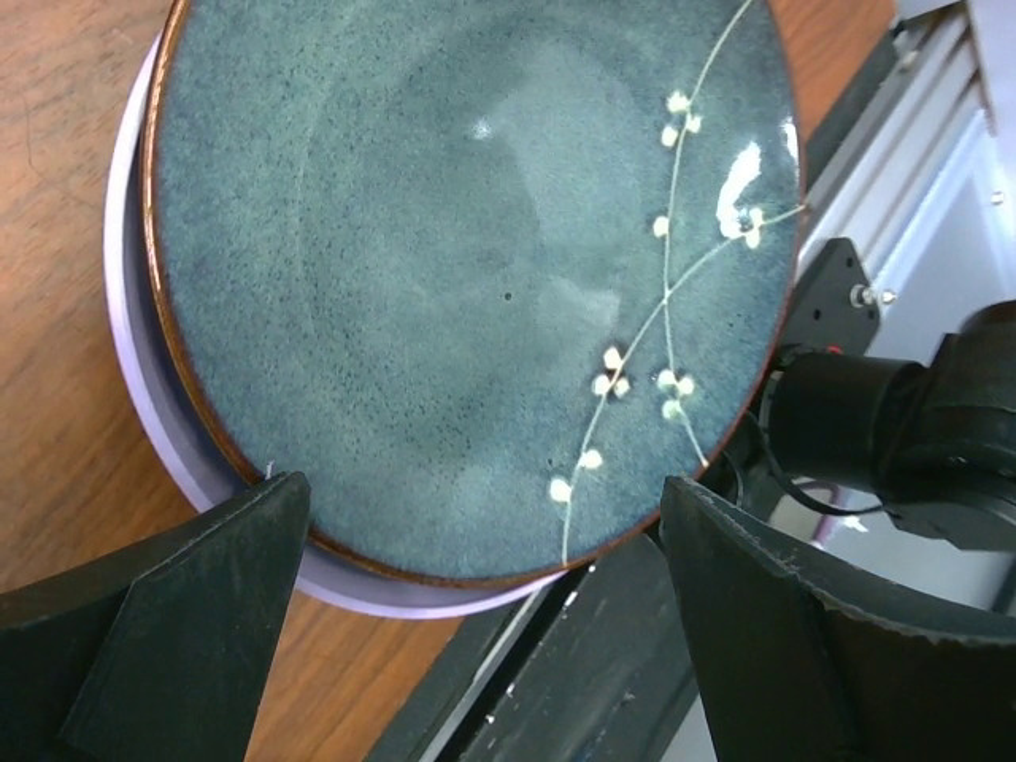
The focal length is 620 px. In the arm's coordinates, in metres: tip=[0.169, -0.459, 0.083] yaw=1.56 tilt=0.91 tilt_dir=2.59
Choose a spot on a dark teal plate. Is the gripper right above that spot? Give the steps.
Dark teal plate: pixel (478, 270)
Going straight down, the gripper lands at: (413, 457)
Gap right in the picture: about 0.020 m
Gap up in the picture: about 0.055 m
Picture right, in the arm's axes = (cos(yaw), sin(yaw)) = (cos(1.56), sin(1.56)) = (0.011, 1.000)
Picture up, in the arm's axes = (-sin(yaw), cos(yaw)) = (-1.000, 0.011)
Move = gap right * picture right + gap up * picture up = 0.020 * (0.011, 1.000) + 0.055 * (-1.000, 0.011) = (-0.055, 0.021) m
New position = tip + move = (0.169, -0.459) + (-0.055, 0.021) = (0.114, -0.438) m
Distance to move = sqrt((-0.055)^2 + 0.021^2) = 0.059 m
Lined up (within 0.02 m)? 0.059 >= 0.02, so no
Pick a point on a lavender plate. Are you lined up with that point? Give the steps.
Lavender plate: pixel (140, 399)
Going straight down, the gripper lands at: (413, 457)
Gap right in the picture: about -0.068 m
Gap up in the picture: about 0.023 m
Picture right, in the arm's axes = (cos(yaw), sin(yaw)) = (cos(1.56), sin(1.56)) = (0.011, 1.000)
Picture up, in the arm's axes = (-sin(yaw), cos(yaw)) = (-1.000, 0.011)
Move = gap right * picture right + gap up * picture up = -0.068 * (0.011, 1.000) + 0.023 * (-1.000, 0.011) = (-0.024, -0.068) m
New position = tip + move = (0.169, -0.459) + (-0.024, -0.068) = (0.145, -0.527) m
Distance to move = sqrt((-0.024)^2 + (-0.068)^2) = 0.072 m
Lined up (within 0.02 m)? 0.072 >= 0.02, so no
